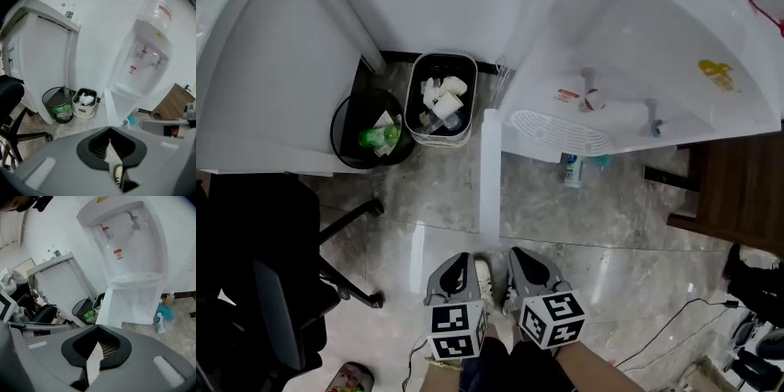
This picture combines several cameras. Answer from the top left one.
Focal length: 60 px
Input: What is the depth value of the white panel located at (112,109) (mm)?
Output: Roughly 232 mm from the viewpoint.
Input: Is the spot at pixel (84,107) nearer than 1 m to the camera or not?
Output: yes
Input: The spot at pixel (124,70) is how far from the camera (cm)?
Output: I'd estimate 28.1 cm.
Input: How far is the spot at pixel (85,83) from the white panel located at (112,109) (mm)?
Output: Around 510 mm, point to point.
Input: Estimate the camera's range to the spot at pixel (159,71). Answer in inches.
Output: It's 8.3 in away.
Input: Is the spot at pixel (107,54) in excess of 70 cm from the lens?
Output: no
